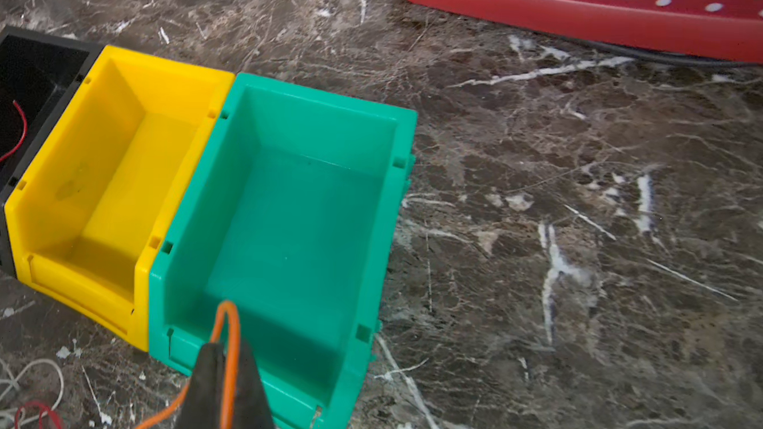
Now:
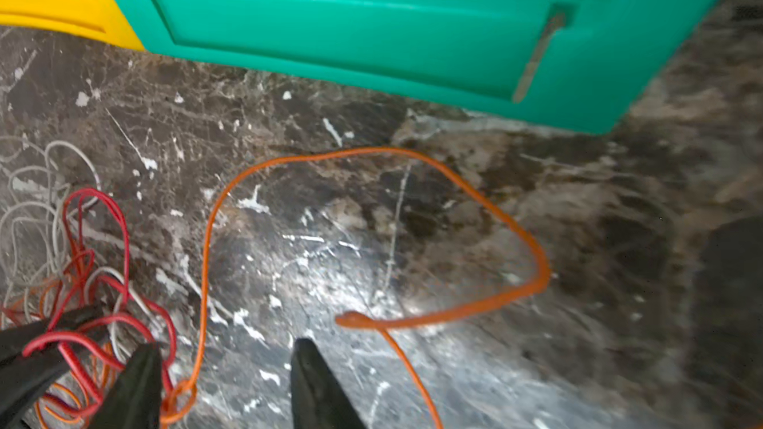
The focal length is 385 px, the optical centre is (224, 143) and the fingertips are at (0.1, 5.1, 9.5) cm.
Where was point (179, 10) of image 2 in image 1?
[177, 346]
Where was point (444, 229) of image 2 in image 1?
out of view
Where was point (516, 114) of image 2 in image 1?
out of view
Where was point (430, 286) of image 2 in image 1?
out of view
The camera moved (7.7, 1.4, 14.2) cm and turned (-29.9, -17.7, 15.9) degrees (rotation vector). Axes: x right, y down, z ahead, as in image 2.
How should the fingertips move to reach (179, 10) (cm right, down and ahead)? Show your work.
Same point in image 1: (177, 346)
Lens distortion: small
With the camera's turn undone = (177, 346) rotated by (29.9, 17.7, -15.9) degrees = (323, 120)
Parallax in x = 323 - 179 = 144 px
Pixels from centre = 323 - 224 = 99 px
Depth = (focal length * move right - pixels from centre * move ahead) / parallax = (385 * 7.7 - 99 * 14.2) / 144 = (2964.5 - 1405.8) / 144 = 1558.7 / 144 = 10.8 cm
Right of the camera ≈ -1.3 cm
Down from the camera ≈ -3.5 cm
Offset = (right, down, depth) - fingertips = (-1.3, -3.5, 10.8) - (0.1, 5.1, 9.5) = (-1.4, -8.6, 1.3) cm
If I closed now, would that point be between the fingertips? no
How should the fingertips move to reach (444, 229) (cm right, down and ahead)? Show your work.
Same point in image 1: out of view, so can't triangulate
Depth by eye ≈ 11.6 cm
Right of the camera ≈ 6.6 cm
Down from the camera ≈ 2.4 cm
Offset = (right, down, depth) - fingertips = (6.6, 2.4, 11.6) - (0.1, 5.1, 9.5) = (6.5, -2.7, 2.1) cm
If I closed now, would that point be between the fingertips? no
